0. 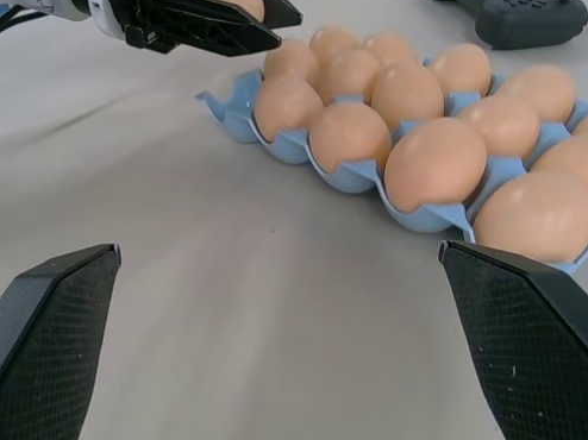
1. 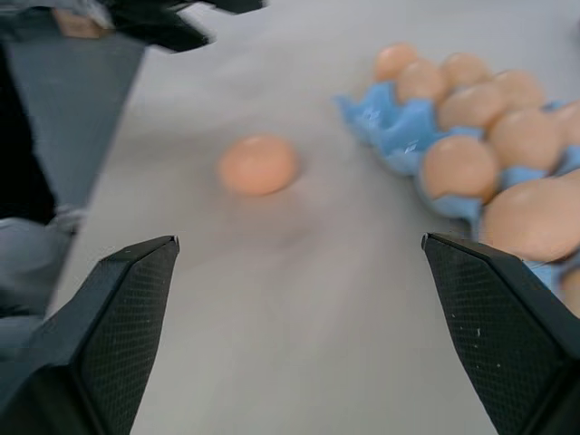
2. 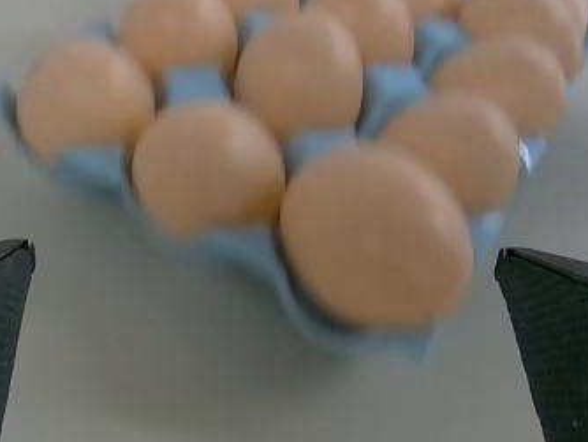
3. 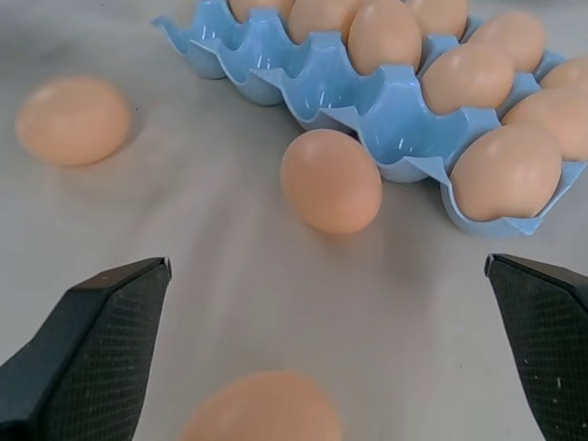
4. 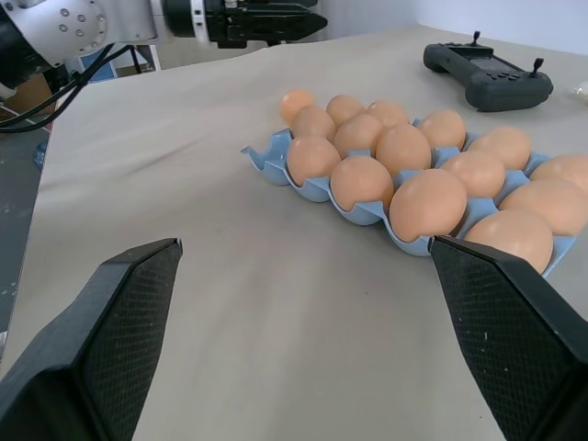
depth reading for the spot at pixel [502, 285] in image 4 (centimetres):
7.1
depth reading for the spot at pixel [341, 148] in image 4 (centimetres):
31.0
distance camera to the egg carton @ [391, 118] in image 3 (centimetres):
24.1
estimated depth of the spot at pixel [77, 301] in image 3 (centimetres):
7.2
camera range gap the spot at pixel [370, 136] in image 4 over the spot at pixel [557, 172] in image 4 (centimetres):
5.4
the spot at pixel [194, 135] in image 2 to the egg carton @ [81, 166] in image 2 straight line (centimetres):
3.3
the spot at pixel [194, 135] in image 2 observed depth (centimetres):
17.1
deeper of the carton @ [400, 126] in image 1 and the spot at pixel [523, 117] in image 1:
carton @ [400, 126] in image 1
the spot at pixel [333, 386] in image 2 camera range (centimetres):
17.7
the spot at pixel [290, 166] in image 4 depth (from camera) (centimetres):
28.8
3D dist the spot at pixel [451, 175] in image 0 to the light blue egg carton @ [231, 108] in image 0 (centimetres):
16.2
